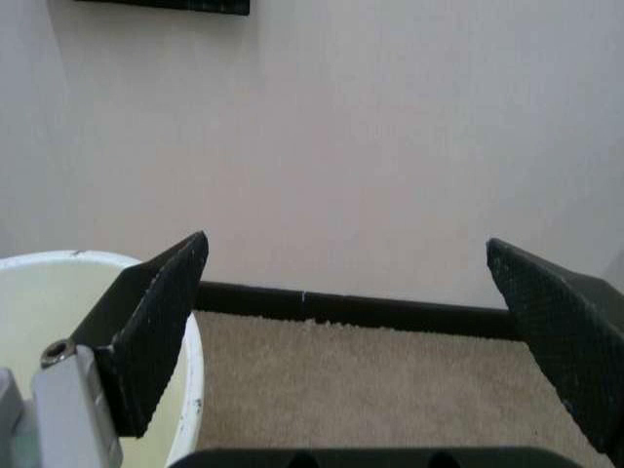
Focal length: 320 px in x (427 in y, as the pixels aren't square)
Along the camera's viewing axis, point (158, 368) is 3 inches out.
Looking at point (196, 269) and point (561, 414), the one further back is point (561, 414).
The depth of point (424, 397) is 21 inches.
